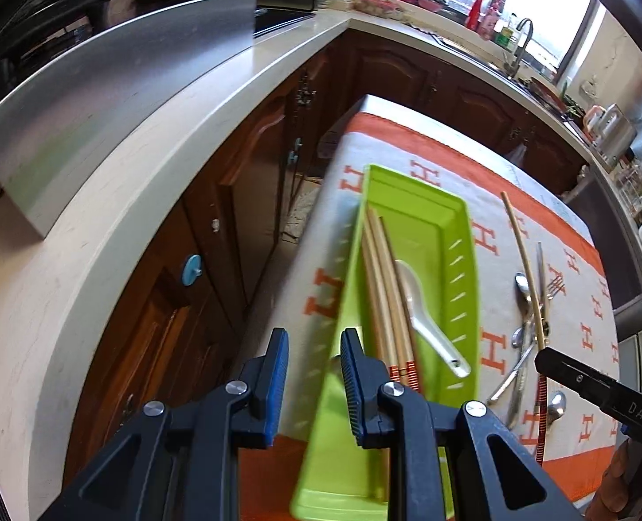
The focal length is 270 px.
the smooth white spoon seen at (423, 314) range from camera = 21.9 cm
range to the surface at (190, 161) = 17.7 cm
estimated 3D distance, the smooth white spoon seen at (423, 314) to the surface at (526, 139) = 101.2 cm
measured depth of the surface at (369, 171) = 26.4 cm
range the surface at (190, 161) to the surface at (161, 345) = 21.5 cm
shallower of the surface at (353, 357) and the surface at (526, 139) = the surface at (353, 357)
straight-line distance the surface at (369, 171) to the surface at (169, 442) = 26.8 cm
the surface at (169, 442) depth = 5.9 cm
